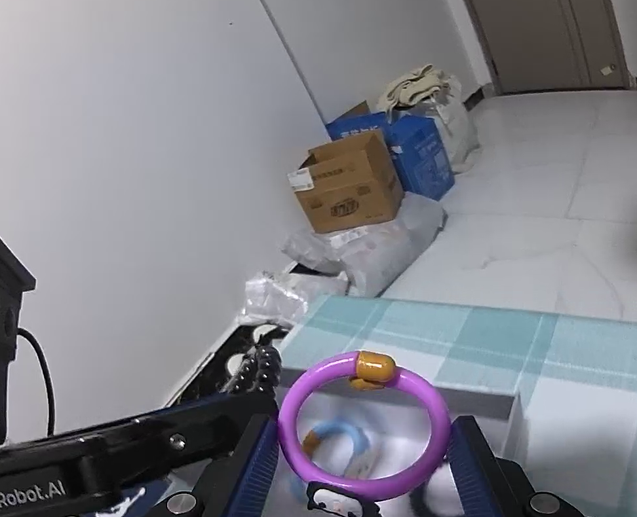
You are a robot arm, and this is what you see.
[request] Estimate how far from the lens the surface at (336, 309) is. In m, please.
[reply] Approximately 0.376 m.
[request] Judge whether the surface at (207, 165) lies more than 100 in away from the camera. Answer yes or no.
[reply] No.
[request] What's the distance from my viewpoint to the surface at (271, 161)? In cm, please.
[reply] Approximately 121.6 cm.
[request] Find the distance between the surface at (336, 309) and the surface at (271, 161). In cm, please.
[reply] Approximately 92.3 cm.
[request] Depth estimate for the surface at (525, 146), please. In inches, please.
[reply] Approximately 57.6 in.
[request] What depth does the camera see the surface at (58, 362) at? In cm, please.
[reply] Approximately 80.1 cm.
